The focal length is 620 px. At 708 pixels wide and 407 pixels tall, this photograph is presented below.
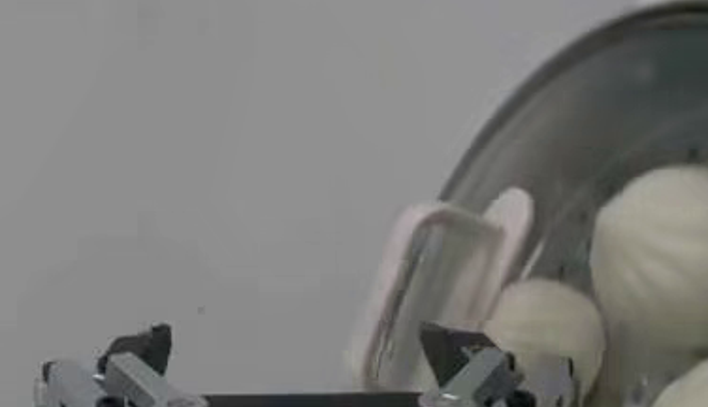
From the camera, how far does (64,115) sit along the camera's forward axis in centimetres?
50.3

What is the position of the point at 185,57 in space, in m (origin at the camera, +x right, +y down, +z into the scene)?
(-0.148, -0.128, 0.525)

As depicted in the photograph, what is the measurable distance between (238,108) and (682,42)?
0.36m

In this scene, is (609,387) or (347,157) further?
(347,157)

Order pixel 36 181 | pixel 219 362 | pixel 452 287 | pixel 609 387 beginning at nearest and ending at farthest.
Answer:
pixel 609 387
pixel 452 287
pixel 36 181
pixel 219 362

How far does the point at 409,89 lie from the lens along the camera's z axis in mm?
576

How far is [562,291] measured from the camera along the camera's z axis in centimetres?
33.7

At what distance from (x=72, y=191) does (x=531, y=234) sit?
0.37 metres

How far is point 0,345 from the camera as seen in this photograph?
49.8cm

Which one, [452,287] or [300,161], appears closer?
[452,287]

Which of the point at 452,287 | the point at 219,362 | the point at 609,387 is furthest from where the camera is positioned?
the point at 219,362

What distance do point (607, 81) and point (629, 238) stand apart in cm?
8.0

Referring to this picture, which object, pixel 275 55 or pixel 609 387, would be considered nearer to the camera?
pixel 609 387

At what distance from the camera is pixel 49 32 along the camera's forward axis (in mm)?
497

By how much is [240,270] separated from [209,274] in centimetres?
2.7

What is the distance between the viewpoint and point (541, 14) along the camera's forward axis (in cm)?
60.5

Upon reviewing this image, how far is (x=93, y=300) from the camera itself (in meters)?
0.52

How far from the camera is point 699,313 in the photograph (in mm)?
261

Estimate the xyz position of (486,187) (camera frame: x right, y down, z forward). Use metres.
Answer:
(0.074, -0.009, 0.370)

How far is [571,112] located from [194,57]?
328mm

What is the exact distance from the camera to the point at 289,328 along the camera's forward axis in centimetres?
55.9

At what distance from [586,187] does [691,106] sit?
66 millimetres

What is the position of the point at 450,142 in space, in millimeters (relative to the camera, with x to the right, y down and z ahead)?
(86, -56, 586)
